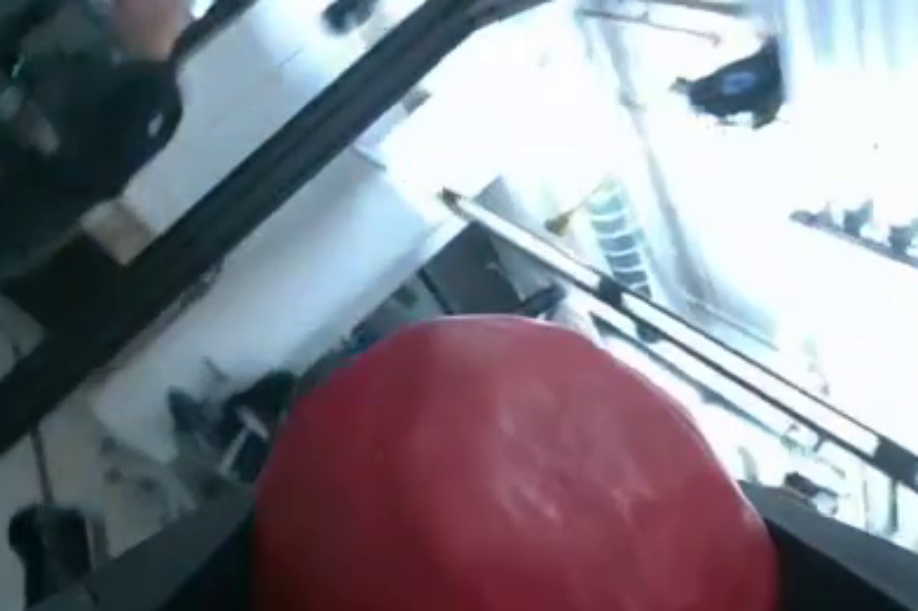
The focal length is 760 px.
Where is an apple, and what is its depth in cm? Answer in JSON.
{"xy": [509, 551], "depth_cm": 7.5}
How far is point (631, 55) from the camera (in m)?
3.161
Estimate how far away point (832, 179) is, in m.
2.108
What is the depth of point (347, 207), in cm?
456.4
